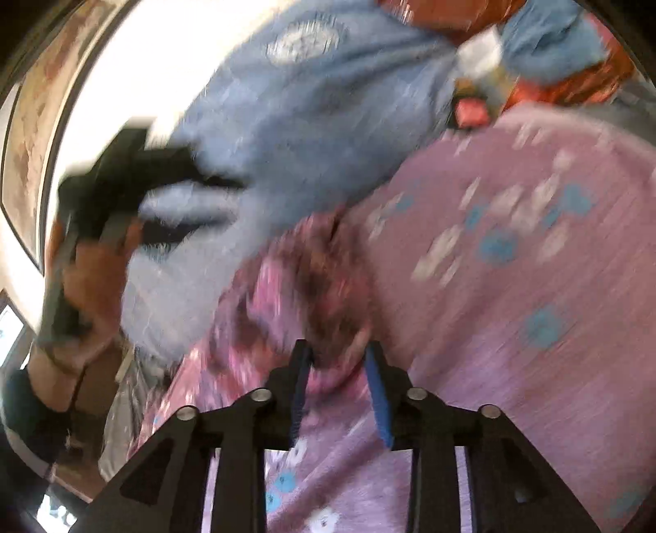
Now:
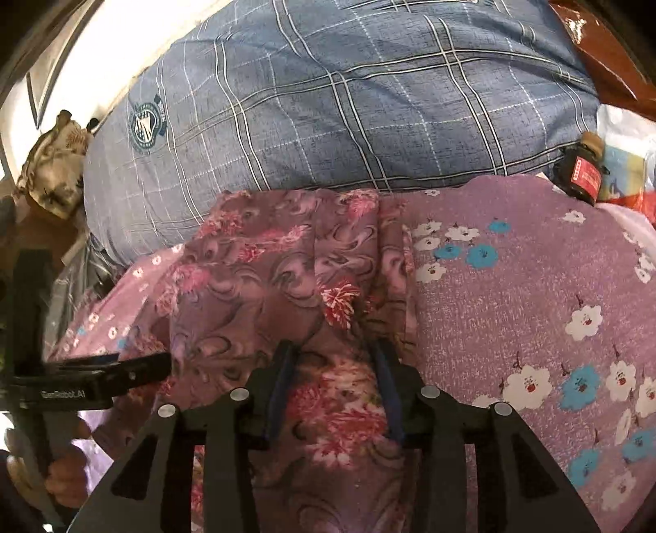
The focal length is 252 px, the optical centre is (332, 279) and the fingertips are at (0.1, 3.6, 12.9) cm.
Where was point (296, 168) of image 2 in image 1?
[278, 221]
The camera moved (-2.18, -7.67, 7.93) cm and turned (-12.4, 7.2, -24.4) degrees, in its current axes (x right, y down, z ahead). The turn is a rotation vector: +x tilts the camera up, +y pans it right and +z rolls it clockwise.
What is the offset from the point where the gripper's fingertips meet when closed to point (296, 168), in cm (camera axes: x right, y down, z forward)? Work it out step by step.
In image 1: (278, 221)
Lens distortion: too large to triangulate
Depth by eye ≈ 30.8 cm
Right of the camera ≈ -4.8 cm
Down from the camera ≈ -14.7 cm
From the fingertips = (right, down, depth) − fingertips = (-4.8, -14.7, 30.8) − (0.1, 3.6, 12.9) = (-4.9, -18.3, 17.9) cm
Between the fingers? no
